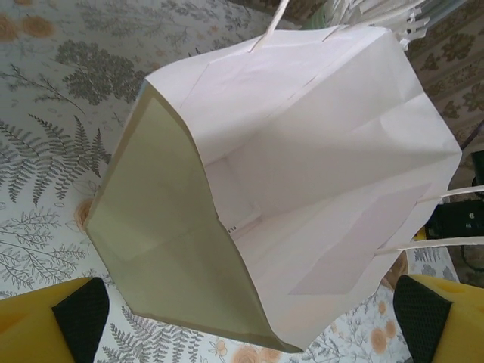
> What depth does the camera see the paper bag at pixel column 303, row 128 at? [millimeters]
304
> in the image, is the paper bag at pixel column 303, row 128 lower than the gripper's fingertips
no
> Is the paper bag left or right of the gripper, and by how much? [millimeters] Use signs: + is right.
+58
